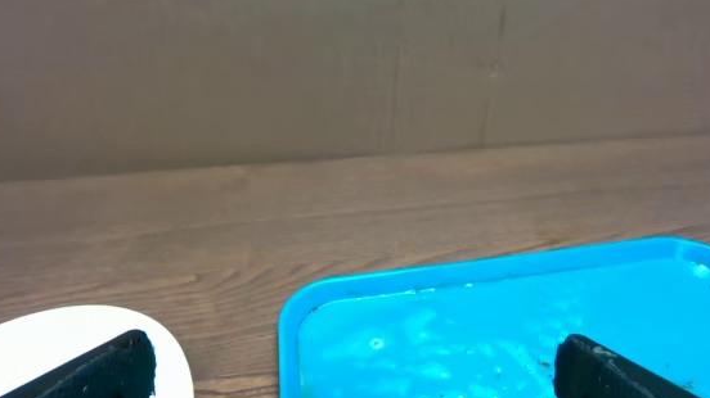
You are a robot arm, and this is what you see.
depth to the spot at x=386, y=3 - 529 millimetres
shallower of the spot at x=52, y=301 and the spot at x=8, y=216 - the spot at x=52, y=301
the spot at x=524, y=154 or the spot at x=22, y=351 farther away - the spot at x=524, y=154
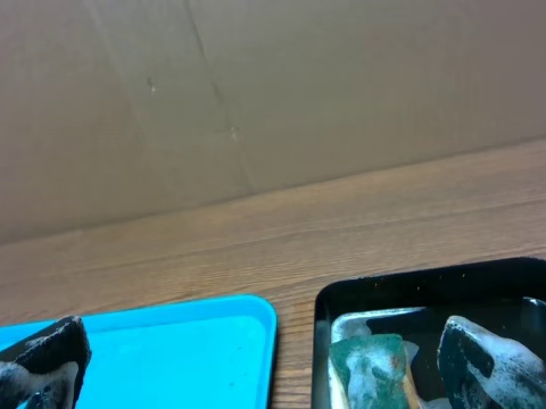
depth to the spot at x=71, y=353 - 88 millimetres
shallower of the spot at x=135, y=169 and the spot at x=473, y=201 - the spot at x=473, y=201
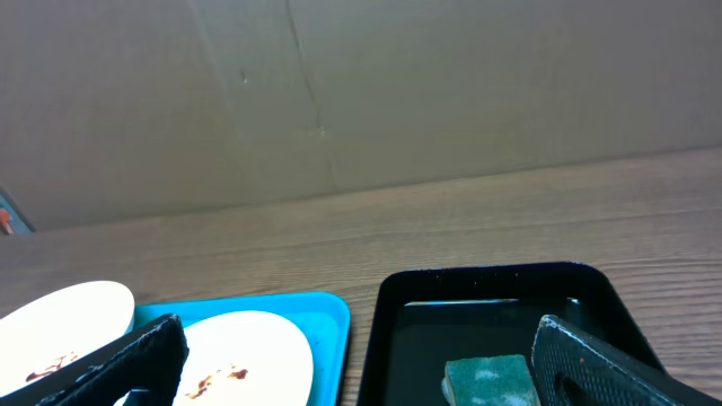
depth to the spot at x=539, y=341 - 90 millimetres
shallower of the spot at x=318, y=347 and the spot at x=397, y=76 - the spot at x=318, y=347
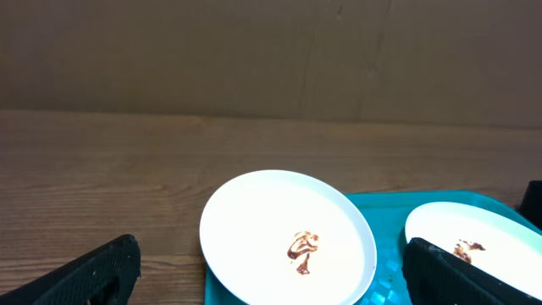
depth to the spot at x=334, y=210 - 335 millimetres
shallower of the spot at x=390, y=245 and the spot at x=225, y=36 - the spot at x=390, y=245
